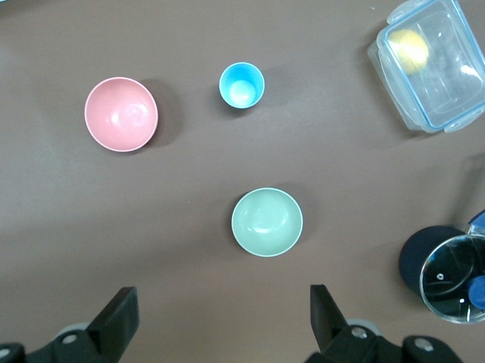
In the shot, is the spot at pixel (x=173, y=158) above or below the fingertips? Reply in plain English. The spot at pixel (x=173, y=158) appears above the fingertips in the shot.
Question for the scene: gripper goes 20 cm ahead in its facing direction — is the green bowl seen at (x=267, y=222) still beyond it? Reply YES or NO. YES
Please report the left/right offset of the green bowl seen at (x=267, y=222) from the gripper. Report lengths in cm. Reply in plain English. To line the gripper up with the green bowl seen at (x=267, y=222), it needs to move 6.2 cm right.
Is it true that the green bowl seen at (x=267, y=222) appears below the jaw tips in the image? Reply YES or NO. NO.
